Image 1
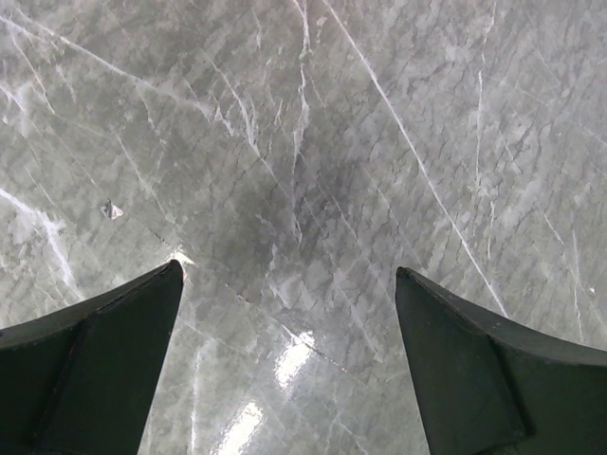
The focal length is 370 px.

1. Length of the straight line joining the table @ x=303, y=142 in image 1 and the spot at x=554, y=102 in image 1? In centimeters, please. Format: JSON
{"value_cm": 21.9}
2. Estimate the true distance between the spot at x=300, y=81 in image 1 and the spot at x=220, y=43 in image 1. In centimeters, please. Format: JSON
{"value_cm": 6.2}
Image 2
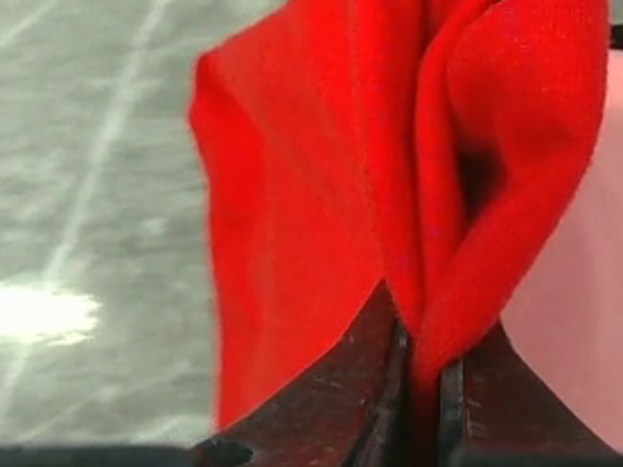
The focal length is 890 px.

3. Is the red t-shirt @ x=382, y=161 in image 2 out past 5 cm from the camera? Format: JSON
{"value": true}
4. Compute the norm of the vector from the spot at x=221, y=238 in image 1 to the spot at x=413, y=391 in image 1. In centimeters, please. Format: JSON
{"value_cm": 18.7}
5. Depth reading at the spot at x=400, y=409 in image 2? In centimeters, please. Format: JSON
{"value_cm": 9.1}
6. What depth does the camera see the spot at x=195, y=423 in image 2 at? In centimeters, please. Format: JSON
{"value_cm": 43.1}
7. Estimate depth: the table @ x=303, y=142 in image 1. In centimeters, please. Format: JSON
{"value_cm": 27.2}
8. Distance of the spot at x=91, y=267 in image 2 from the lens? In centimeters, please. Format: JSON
{"value_cm": 43.8}
